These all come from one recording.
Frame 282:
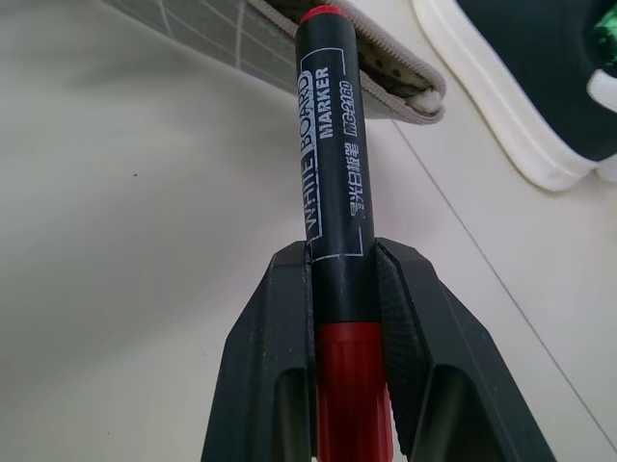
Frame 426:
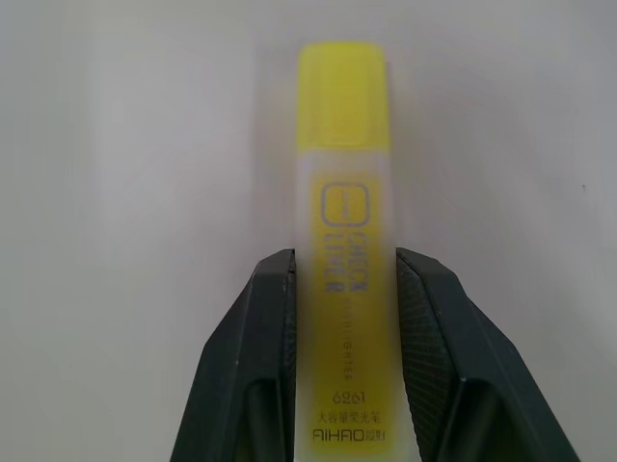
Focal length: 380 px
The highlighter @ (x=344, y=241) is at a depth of 8.7 centimetres.
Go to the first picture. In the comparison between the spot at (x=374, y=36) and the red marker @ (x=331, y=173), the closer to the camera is the red marker @ (x=331, y=173).
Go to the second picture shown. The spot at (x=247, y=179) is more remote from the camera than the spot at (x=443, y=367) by 4.8 centimetres.
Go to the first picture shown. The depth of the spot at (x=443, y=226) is 25.9 centimetres.
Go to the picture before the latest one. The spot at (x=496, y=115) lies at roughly 31.6 centimetres from the camera.
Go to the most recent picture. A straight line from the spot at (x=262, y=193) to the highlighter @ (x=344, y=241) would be 3.2 centimetres long.
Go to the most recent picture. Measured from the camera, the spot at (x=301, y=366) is 8.2 centimetres away.
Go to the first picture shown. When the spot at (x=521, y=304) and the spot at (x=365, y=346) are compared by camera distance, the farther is the spot at (x=521, y=304).
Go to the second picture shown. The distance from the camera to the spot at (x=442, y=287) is 7.2 centimetres.
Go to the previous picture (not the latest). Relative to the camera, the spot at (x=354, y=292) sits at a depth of 8.2 centimetres.
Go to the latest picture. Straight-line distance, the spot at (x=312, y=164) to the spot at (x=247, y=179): 2.5 centimetres.
